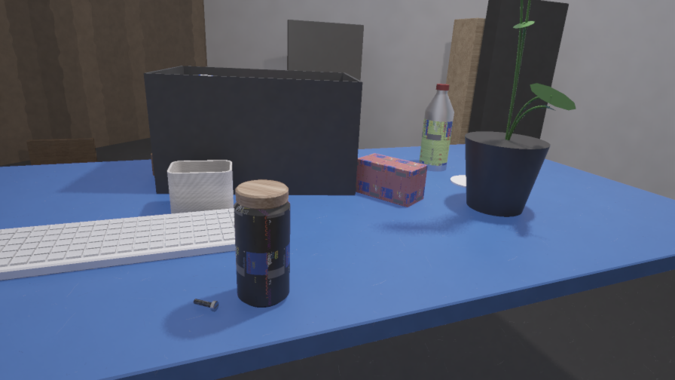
Guess how far the keyboard located at [114, 243] is from the lens. No need to be exact.
about 546 mm
Guess how far the bolt located at [207, 304] is from the lens. No need to be exact.
about 445 mm
Guess how far the jar located at [262, 242] is from the lens. No need to be exact.
about 422 mm
Guess how far the box located at [391, 179] is from the lens. No need to be exact.
about 774 mm
Guess how far the point at [254, 152] is from the lens. No need to be exact.
about 764 mm
